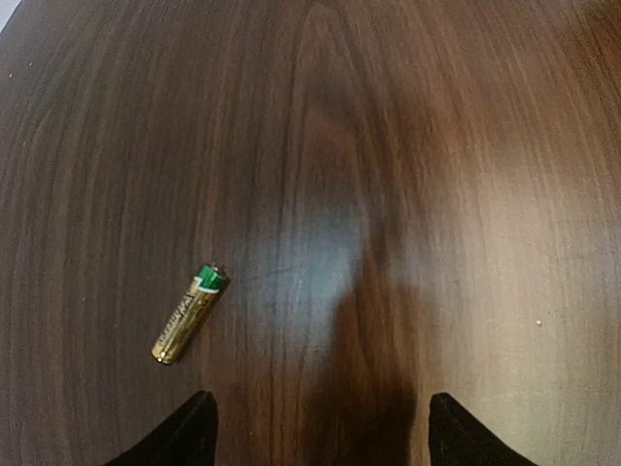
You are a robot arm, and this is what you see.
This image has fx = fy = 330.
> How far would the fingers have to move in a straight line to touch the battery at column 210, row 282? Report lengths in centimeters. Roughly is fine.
6
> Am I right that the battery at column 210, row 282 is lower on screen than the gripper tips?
no
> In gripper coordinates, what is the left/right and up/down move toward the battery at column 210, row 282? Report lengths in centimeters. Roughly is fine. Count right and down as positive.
(-4, -3)
